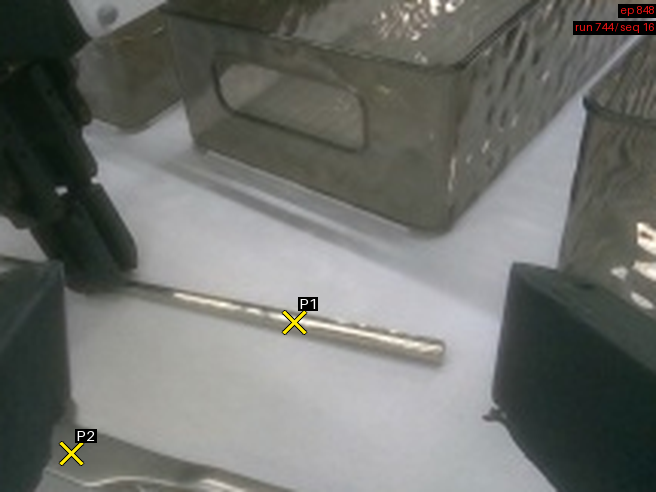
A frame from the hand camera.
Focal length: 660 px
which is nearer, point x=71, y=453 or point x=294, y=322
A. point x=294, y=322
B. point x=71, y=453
B. point x=71, y=453

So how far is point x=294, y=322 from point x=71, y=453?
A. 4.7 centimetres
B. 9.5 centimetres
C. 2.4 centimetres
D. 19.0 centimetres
B. 9.5 centimetres

